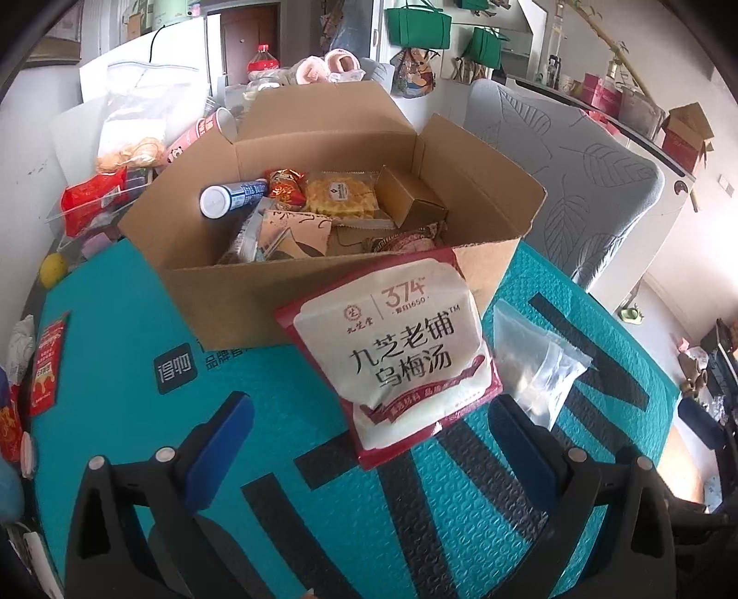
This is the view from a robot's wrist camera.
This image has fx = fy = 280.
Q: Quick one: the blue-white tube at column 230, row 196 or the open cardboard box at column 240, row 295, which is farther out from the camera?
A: The blue-white tube.
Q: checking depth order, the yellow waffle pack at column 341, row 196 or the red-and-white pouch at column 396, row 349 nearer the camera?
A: The red-and-white pouch.
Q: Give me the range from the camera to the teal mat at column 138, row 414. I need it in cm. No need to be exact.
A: ~15 centimeters.
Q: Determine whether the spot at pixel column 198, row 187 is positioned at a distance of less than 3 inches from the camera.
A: No.
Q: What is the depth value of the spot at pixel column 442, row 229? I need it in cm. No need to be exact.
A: ~28 centimeters.
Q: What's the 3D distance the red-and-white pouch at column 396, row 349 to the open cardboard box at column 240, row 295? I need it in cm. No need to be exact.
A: ~9 centimeters.
